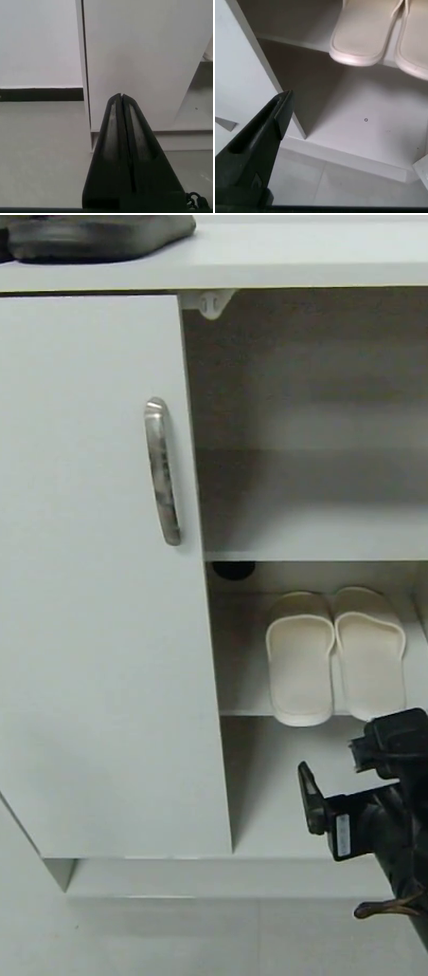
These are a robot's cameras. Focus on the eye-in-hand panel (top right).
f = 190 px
Question: Now determine: the surface at [235, 49] or the surface at [366, 128], which is farther from the camera?
Answer: The surface at [366, 128].

Question: Tell me if the surface at [366, 127] is beyond 300 mm from the camera. (yes/no)
Answer: Yes.

Question: The surface at [420, 129] is how far from the camera?
Answer: 431 mm.

Question: Which of these two is further from the camera: the surface at [350, 70], the surface at [365, 128]?
Answer: The surface at [350, 70].

Question: The surface at [270, 82] — depth?
Answer: 250 mm.

Question: What's the 3D distance the surface at [366, 127] to the surface at [235, 49]?
Answer: 331 mm.

